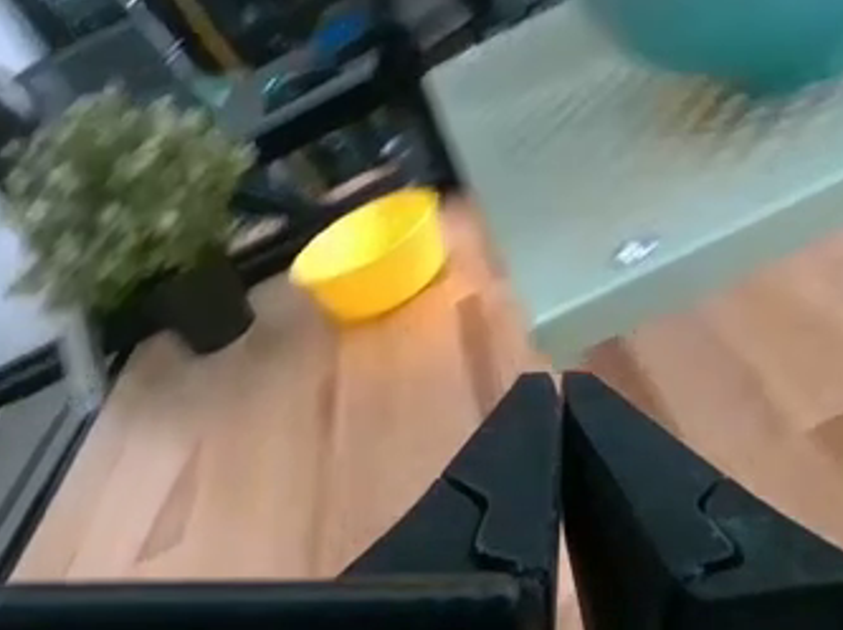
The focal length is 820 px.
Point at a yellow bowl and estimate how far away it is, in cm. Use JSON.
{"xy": [396, 271], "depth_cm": 58.5}
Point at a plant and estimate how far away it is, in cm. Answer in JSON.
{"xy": [125, 175], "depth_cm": 58.4}
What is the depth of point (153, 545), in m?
0.474
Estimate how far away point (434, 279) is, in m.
0.613
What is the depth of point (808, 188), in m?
0.180
